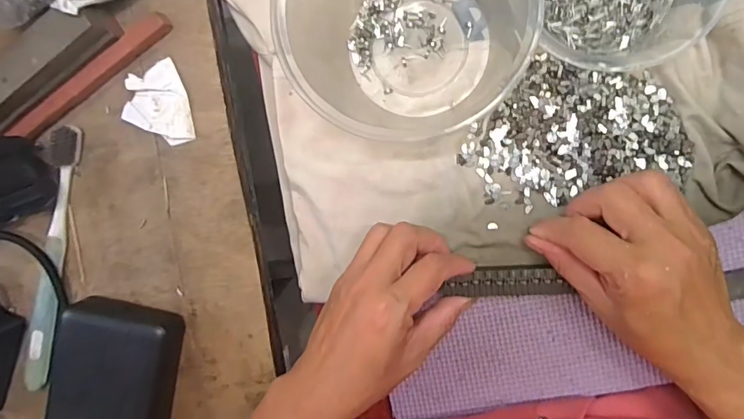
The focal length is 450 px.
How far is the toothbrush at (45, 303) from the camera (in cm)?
30.8
